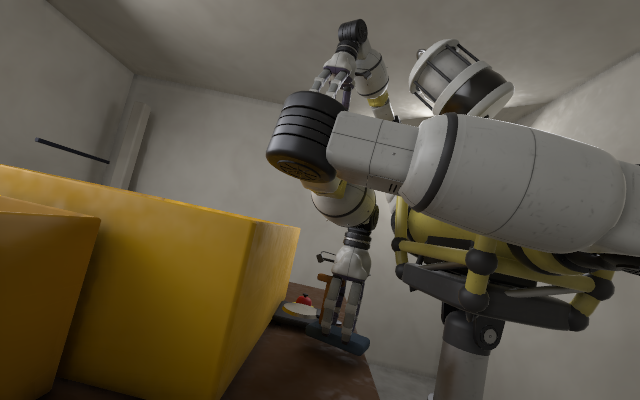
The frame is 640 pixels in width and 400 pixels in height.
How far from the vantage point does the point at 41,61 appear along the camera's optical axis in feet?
7.225

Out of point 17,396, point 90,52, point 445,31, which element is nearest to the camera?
point 17,396

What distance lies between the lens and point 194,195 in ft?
9.828

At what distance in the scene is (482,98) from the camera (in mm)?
698

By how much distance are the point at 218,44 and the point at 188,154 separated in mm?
1238

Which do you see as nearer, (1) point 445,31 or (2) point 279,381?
(2) point 279,381

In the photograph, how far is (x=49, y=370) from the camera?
1.473ft

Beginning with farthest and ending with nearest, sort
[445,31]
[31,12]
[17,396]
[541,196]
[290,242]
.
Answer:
[31,12] > [445,31] > [290,242] > [17,396] > [541,196]

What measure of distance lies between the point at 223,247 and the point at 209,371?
0.674 feet

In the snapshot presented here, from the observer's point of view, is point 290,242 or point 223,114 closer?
point 290,242

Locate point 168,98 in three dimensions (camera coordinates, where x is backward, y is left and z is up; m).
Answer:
(-3.110, 1.614, 1.082)

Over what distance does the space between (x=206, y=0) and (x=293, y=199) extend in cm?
175.8

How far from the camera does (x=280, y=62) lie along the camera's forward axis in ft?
7.492

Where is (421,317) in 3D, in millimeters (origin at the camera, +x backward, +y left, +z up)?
(-2845, -989, -1145)

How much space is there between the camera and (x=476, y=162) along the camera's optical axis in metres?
0.351

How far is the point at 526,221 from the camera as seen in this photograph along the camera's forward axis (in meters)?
0.356

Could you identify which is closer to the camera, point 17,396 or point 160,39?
point 17,396

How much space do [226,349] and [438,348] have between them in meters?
2.903

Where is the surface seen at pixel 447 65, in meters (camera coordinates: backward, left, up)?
(-0.749, -0.327, 0.345)

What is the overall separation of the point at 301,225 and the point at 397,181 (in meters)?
2.572

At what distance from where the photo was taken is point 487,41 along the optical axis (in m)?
1.611

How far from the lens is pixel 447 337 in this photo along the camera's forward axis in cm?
71.3

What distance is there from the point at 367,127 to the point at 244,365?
595 millimetres
